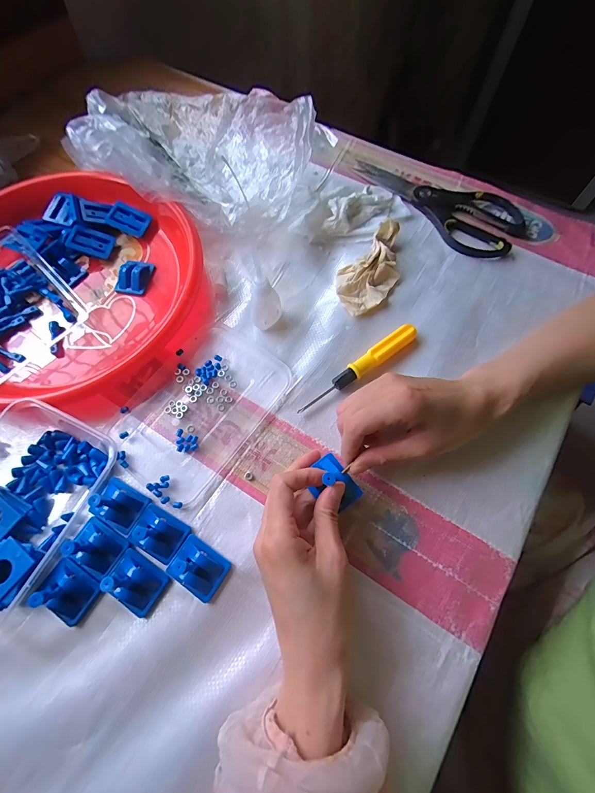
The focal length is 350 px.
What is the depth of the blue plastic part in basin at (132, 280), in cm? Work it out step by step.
Opposite edges: (138, 261), (130, 295)
Physical size ≈ 3.9 cm
Size in the image = √((138 − 130)² + (295 − 261)²) = 35 px
Distance = focal length × physical size / size in the image = 350 × 3.9 / 35 = 39.0 cm
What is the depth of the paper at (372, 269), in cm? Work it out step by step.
Opposite edges: (400, 225), (338, 296)
Physical size ≈ 10.2 cm
Size in the image = √((400 − 338)² + (296 − 225)²) = 94 px
Distance = focal length × physical size / size in the image = 350 × 10.2 / 94 = 38.0 cm
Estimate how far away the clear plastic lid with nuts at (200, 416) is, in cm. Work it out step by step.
Opposite edges: (256, 343), (141, 487)
Physical size ≈ 17.9 cm
Size in the image = √((256 − 141)² + (487 − 343)²) = 184 px
Distance = focal length × physical size / size in the image = 350 × 17.9 / 184 = 34.0 cm
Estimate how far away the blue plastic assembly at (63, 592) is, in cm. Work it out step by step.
Opposite edges: (69, 558), (30, 607)
Physical size ≈ 4.7 cm
Size in the image = √((69 − 30)² + (607 − 558)²) = 63 px
Distance = focal length × physical size / size in the image = 350 × 4.7 / 63 = 26.1 cm
